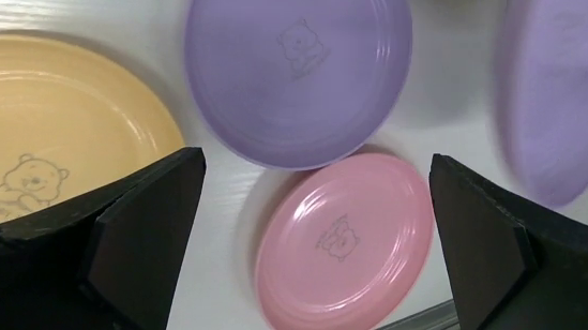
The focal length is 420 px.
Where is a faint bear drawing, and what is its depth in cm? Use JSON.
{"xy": [29, 186], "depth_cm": 27.2}
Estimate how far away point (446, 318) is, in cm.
53.3
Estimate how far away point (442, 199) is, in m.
0.13
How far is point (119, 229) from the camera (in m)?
0.09
